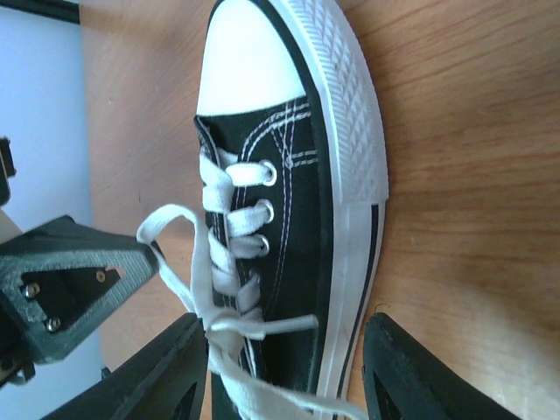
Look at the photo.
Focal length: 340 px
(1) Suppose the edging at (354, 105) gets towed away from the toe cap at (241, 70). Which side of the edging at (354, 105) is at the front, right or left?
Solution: Right
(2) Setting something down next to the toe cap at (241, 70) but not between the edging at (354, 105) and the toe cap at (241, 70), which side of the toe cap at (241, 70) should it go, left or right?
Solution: Left
